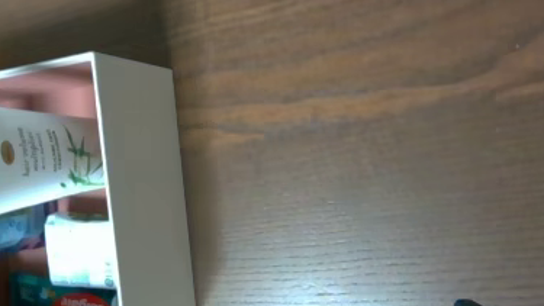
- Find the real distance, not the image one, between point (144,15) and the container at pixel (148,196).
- 14.3 centimeters.
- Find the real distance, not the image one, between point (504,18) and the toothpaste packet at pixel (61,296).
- 36.7 centimeters.
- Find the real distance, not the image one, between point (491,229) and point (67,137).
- 25.7 centimeters.
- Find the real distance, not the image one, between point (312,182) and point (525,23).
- 15.0 centimeters.
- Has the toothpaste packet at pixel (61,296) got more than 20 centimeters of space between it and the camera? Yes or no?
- Yes.
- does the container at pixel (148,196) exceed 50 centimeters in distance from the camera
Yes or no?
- No.
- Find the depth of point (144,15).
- 34.8 centimeters.
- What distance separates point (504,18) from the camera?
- 28.2 centimeters.
